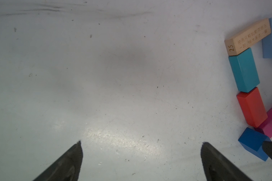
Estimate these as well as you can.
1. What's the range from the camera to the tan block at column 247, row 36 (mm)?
178 mm
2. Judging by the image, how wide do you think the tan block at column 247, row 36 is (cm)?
2.7 cm
